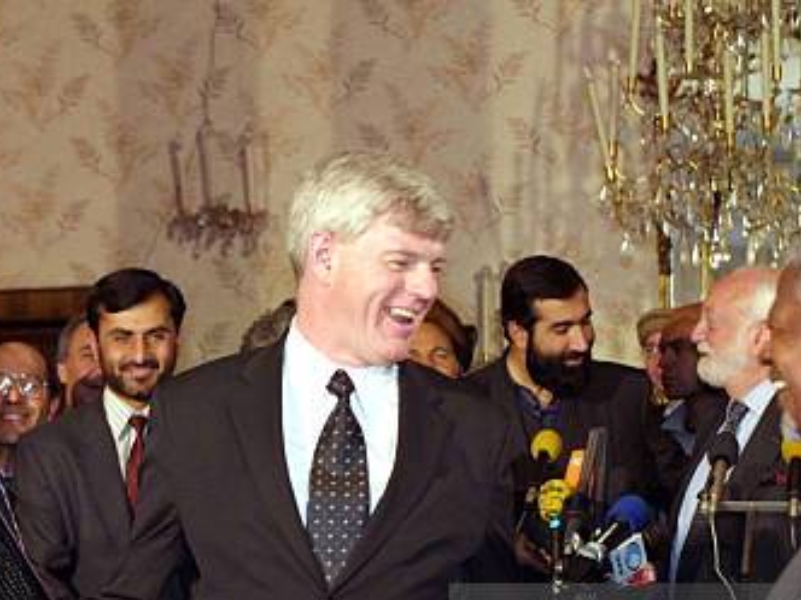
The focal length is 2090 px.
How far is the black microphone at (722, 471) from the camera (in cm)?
469.5
